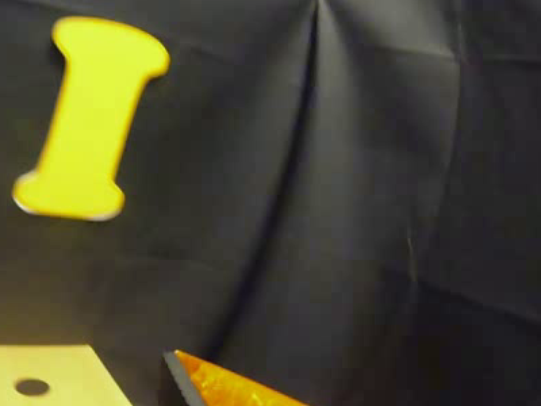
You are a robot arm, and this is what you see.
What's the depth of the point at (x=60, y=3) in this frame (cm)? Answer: ~44.8 cm
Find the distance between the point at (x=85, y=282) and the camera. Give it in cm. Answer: ~63.3 cm
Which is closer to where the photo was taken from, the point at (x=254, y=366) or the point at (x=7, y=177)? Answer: The point at (x=7, y=177)
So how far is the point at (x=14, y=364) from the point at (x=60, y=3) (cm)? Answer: ~60.9 cm
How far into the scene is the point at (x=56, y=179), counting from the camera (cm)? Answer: ~52.5 cm
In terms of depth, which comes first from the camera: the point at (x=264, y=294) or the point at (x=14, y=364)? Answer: The point at (x=14, y=364)
